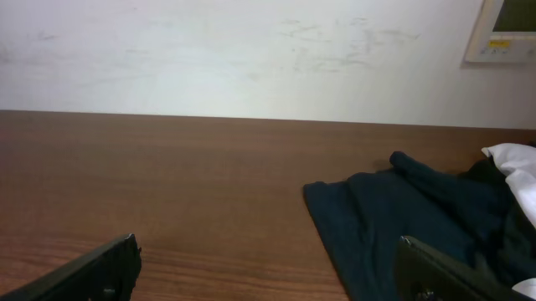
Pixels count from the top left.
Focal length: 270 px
- Looking at the gripper, is the navy cloth garment @ (447,209) off to its left or its right?
[A] right [B] left
- A
- Ignoring left-right and up-down, how far ahead of the fingers along the gripper's axis is the navy cloth garment @ (447,209)?
[A] 11 cm [B] 21 cm
- B
